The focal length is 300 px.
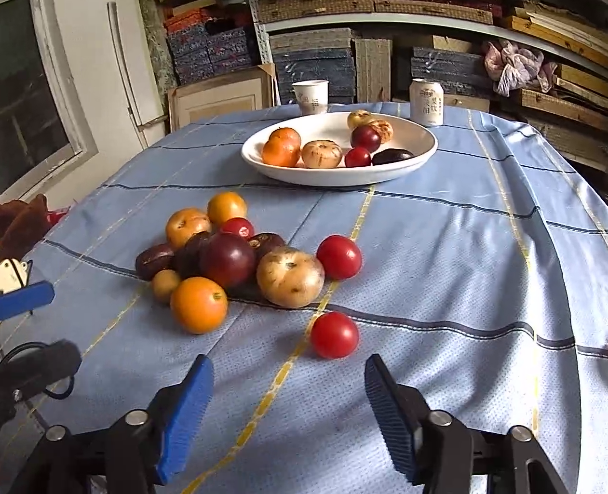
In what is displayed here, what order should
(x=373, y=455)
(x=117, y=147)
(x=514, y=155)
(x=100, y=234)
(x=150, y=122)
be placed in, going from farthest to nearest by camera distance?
(x=150, y=122)
(x=117, y=147)
(x=514, y=155)
(x=100, y=234)
(x=373, y=455)

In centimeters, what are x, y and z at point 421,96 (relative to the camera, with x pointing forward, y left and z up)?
(46.6, -21.5, 28.2)

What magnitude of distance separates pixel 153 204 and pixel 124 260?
0.396ft

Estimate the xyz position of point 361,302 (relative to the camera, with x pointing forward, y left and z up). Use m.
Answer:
(0.196, -0.039, -0.037)

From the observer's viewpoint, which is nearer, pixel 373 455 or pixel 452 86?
pixel 373 455

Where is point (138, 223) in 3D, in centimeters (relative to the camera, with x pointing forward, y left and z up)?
(33.7, 20.9, 3.5)

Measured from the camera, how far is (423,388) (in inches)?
5.39

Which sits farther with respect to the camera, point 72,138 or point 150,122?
point 150,122

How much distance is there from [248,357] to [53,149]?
153.2 centimetres

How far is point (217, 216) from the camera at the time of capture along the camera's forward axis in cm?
26.4

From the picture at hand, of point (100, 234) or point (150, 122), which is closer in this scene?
point (100, 234)

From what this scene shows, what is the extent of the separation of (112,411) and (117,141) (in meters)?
1.57

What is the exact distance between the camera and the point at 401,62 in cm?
118.4

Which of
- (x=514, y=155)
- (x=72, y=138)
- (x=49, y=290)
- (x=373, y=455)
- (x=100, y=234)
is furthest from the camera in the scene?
(x=72, y=138)

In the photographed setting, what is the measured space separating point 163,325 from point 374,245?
0.18 m

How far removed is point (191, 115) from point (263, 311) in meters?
1.59

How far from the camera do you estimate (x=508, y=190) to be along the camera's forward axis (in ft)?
0.98

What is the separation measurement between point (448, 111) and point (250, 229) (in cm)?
54.4

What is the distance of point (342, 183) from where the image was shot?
0.30 m

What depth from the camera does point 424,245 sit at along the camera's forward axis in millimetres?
236

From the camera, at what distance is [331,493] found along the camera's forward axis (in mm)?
95

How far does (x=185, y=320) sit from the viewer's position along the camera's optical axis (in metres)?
0.17

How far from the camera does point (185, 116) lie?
1.47 metres
